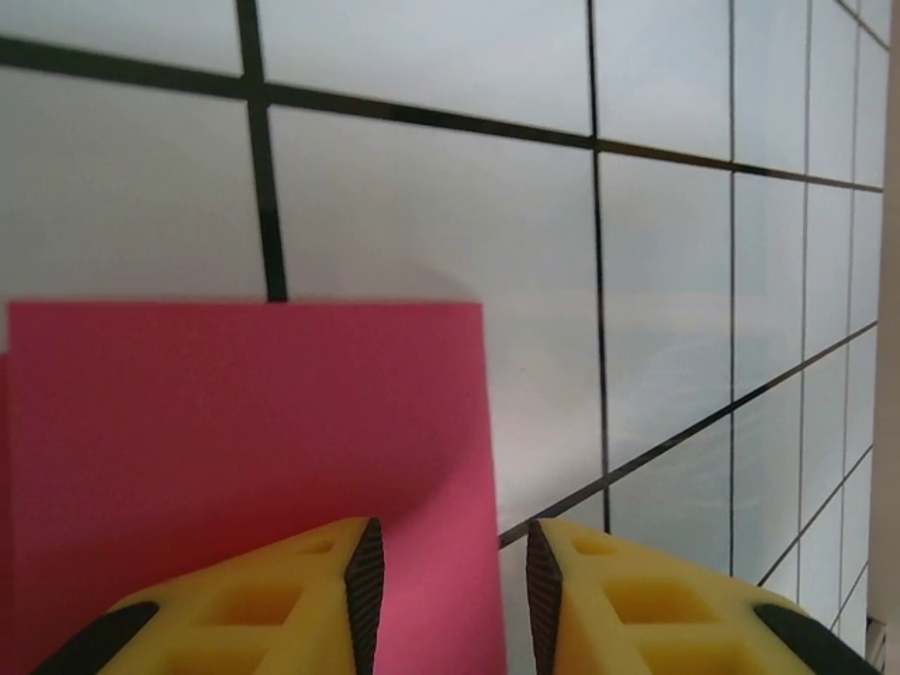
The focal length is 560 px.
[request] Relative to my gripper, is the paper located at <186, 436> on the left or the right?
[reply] left
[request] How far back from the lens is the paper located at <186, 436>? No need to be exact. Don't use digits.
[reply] eighty-five millimetres
